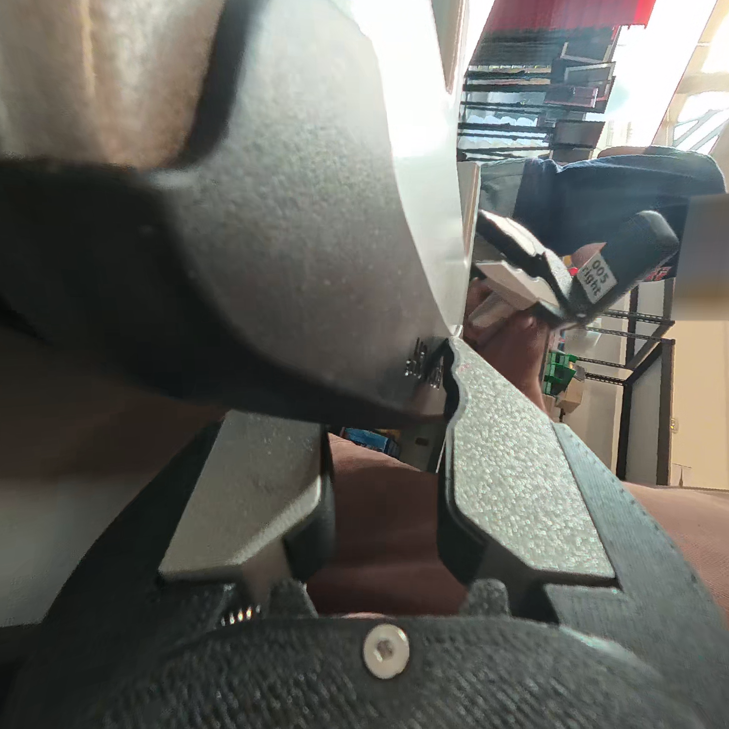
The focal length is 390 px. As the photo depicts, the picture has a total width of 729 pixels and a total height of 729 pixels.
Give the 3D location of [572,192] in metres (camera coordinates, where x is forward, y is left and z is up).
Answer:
(1.202, -0.657, 0.535)

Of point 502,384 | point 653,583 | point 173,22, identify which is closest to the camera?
point 173,22

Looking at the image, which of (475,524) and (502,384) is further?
(502,384)

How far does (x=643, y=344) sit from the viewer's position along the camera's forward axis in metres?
2.529

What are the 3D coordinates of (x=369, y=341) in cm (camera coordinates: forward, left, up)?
(7.2, -0.1, 0.4)

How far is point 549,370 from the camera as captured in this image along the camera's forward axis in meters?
2.262

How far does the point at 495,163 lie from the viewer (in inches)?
52.11

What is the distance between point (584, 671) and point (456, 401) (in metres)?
0.067

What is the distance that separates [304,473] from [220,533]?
1.9cm

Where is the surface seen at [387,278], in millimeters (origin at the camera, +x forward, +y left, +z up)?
(75, -5, 16)

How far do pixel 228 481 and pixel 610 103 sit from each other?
15.809 ft

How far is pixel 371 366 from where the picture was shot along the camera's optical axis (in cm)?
7.4

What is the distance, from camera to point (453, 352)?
119 millimetres

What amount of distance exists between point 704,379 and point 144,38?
3627mm

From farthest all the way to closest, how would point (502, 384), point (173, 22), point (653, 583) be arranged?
1. point (502, 384)
2. point (653, 583)
3. point (173, 22)

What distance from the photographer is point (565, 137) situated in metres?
2.805

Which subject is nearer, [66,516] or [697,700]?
[697,700]

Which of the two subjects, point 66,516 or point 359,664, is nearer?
point 359,664

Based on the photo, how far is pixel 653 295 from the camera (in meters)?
2.451

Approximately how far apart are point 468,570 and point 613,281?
1.139 feet

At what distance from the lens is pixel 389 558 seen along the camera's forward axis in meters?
0.258

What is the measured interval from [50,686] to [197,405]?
109 mm

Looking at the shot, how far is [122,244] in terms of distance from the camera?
0.114 ft
